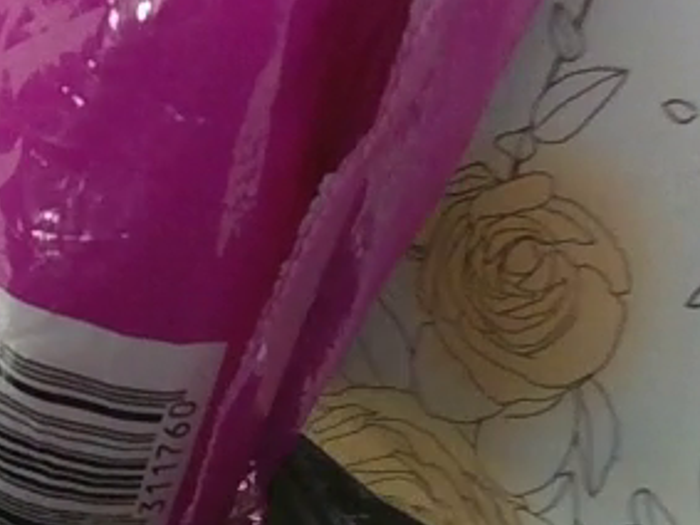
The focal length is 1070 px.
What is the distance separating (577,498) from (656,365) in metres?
0.02

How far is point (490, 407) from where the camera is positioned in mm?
141

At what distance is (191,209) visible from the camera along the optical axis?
89 mm

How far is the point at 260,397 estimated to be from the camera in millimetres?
106

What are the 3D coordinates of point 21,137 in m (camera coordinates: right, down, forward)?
(-0.028, -0.011, 0.088)

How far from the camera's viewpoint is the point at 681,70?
0.12 metres

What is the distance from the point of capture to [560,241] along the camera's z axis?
0.432 feet

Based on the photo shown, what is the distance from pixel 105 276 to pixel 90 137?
12 millimetres

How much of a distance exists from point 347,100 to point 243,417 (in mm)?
34

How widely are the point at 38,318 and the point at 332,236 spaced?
0.091 feet

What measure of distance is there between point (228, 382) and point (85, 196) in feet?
0.08

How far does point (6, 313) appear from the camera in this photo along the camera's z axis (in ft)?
0.30

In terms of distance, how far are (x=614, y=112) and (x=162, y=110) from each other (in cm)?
5.9

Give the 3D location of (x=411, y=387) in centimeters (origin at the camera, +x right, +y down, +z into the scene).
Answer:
(0.7, 1.7, 14.7)

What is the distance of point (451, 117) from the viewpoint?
10.7 centimetres

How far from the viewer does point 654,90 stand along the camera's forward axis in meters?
0.12

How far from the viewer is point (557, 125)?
130mm

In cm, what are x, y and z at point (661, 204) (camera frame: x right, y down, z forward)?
(3.2, -0.6, 12.4)
